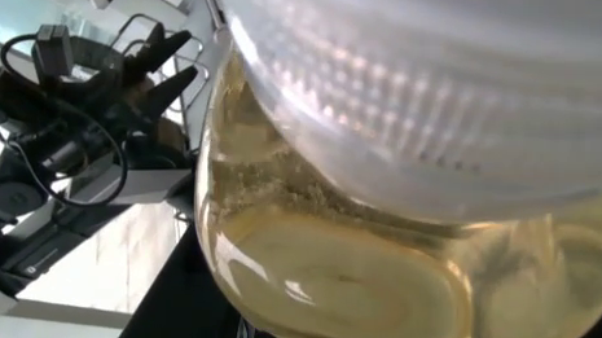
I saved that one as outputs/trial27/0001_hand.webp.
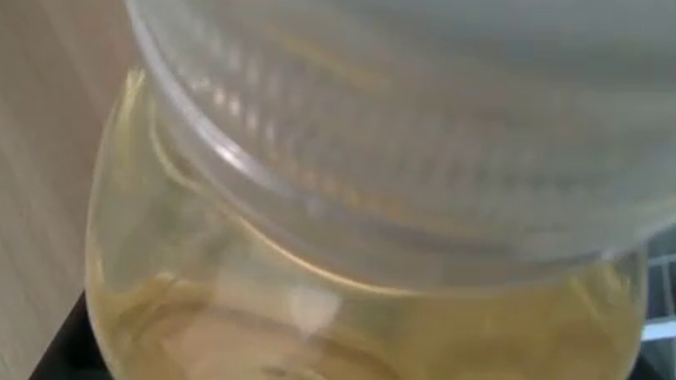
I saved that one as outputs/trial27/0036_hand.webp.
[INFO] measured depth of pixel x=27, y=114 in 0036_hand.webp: 45 centimetres.
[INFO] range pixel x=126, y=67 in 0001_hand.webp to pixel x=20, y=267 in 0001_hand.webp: 30 centimetres.
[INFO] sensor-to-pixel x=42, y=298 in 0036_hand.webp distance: 40 centimetres.
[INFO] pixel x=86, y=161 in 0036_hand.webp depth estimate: 48 centimetres.
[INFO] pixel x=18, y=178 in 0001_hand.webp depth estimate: 51 centimetres.
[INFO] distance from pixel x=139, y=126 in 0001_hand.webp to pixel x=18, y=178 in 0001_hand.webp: 15 centimetres.
